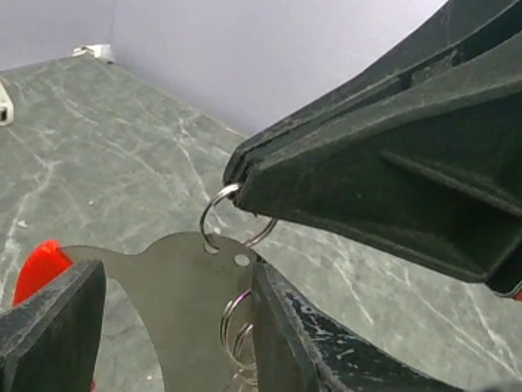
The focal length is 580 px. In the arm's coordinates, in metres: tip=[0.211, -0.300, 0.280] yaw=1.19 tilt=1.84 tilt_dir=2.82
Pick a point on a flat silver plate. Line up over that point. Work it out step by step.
Flat silver plate: at (194, 339)
Going straight down, the gripper lands at: (188, 339)
Error right in the picture ≈ 0.002 m
Error up in the picture ≈ 0.003 m
Picture right, in the arm's axes = (cos(yaw), sin(yaw)) = (cos(1.19), sin(1.19)) = (0.372, 0.928)
Picture up, in the arm's axes = (-sin(yaw), cos(yaw)) = (-0.928, 0.372)
Move = error right * picture right + error up * picture up = 0.002 * (0.372, 0.928) + 0.003 * (-0.928, 0.372) = (-0.002, 0.003) m
New position = tip + move = (0.211, -0.300) + (-0.002, 0.003) = (0.209, -0.297) m
Length of the move = sqrt((-0.002)^2 + 0.003^2) = 0.004 m
Lined up before moving (within 0.02 m)? 0.004 < 0.02, so yes
